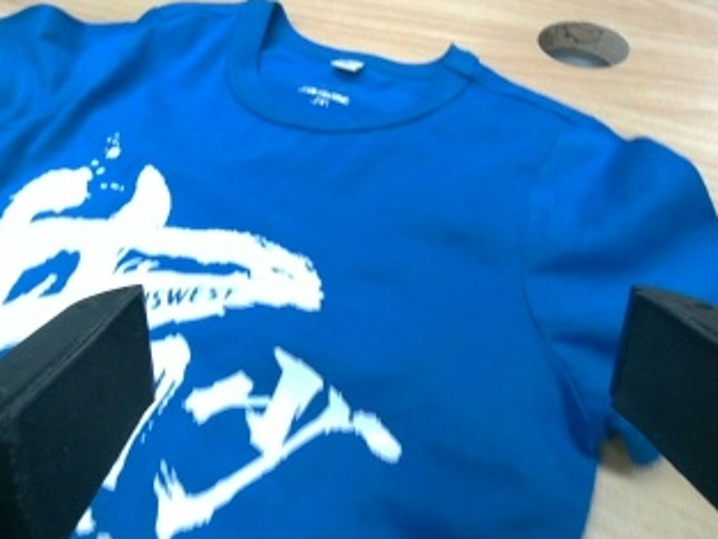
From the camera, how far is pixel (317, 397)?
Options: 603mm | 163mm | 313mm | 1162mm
163mm
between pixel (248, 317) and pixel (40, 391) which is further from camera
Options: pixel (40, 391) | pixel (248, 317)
pixel (248, 317)
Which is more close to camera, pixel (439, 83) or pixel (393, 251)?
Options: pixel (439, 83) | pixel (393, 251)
pixel (393, 251)
